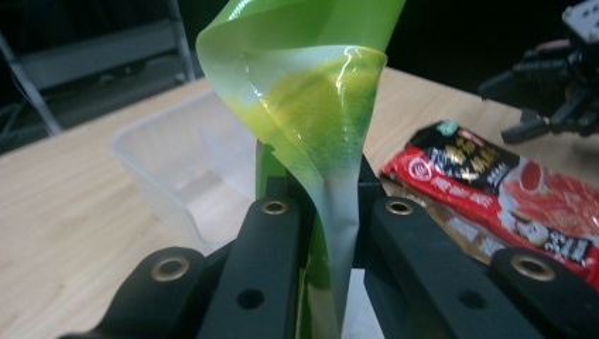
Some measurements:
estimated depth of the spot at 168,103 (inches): 19
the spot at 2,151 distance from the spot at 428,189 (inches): 72
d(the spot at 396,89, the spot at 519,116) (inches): 8
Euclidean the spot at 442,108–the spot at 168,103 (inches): 17
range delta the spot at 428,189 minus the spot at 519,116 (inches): -6
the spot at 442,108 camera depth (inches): 19
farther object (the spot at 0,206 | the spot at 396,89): spot at 396,89
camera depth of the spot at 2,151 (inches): 54
